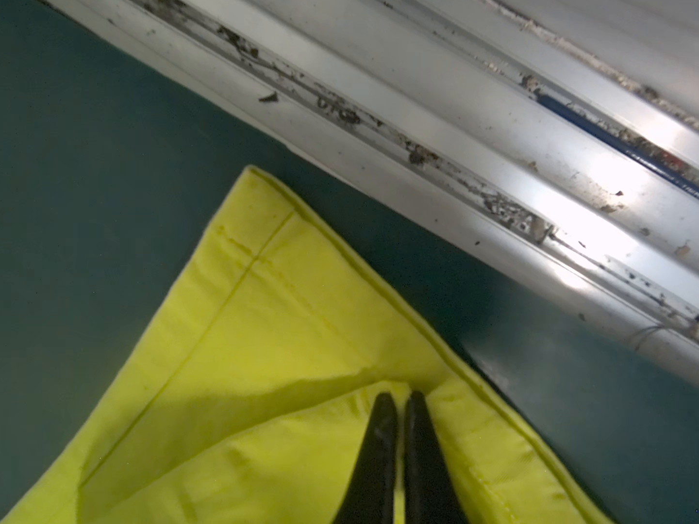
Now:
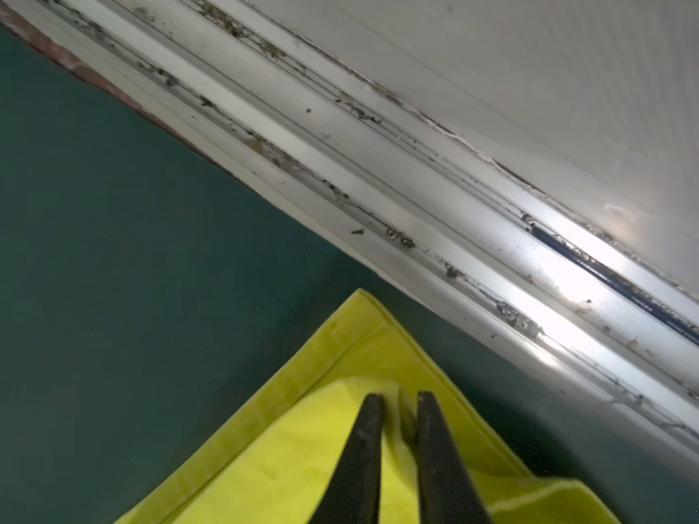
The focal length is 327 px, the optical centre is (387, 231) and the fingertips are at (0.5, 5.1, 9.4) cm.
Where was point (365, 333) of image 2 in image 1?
[270, 237]
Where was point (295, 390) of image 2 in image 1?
[188, 332]
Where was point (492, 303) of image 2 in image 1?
[477, 198]
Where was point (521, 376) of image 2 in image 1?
[520, 293]
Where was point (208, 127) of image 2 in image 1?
out of view
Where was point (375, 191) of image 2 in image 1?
[301, 48]
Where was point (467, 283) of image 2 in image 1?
[439, 171]
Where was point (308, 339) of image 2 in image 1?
[192, 257]
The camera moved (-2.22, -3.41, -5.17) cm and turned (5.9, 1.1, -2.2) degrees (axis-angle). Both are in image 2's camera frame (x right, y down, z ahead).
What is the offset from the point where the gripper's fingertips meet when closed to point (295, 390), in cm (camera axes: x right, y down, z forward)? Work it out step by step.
Match in image 1: (188, 332)
Lens distortion: small
Corrected for the turn = (188, 332) rotated by (-5.9, -1.1, 2.2) degrees = (167, 363)
Disparity in x = 167 - 295 = -128 px
Pixels from centre = 167 - 387 = -220 px
Depth = (focal length * move right - pixels from centre * move ahead) / disparity = (327 * (-2.22) - (-220) * (-5.17)) / (-128) = (-725.94 - 1137.4) / (-128) = -1863.34 / (-128) = 14.6 cm
Right of the camera: about -4.1 cm
Down from the camera: about 6.6 cm
From the fingertips = (right, down, depth) - fingertips = (-4.1, 6.6, 14.6) - (0.5, 5.1, 9.4) = (-4.6, 1.5, 5.2) cm
Between the fingers? no
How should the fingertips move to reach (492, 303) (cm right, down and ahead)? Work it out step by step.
Match in image 1: (477, 198)
Lens distortion: small
Corrected for the turn = (477, 198) rotated by (-5.9, -1.1, 2.2) degrees = (470, 235)
Disparity in y = 235 - 303 = -68 px
Pixels from centre = 235 - 231 = 4 px
Depth = (focal length * move down - pixels from centre * move ahead) / disparity = (327 * (-3.41) - 4 * (-5.17)) / (-68) = (-1115.07 - (-20.68)) / (-68) = -1094.39 / (-68) = 16.1 cm
Right of the camera: about 5.2 cm
Down from the camera: about 3.3 cm
From the fingertips = (right, down, depth) - fingertips = (5.2, 3.3, 16.1) - (0.5, 5.1, 9.4) = (4.7, -1.8, 6.7) cm
Between the fingers? no
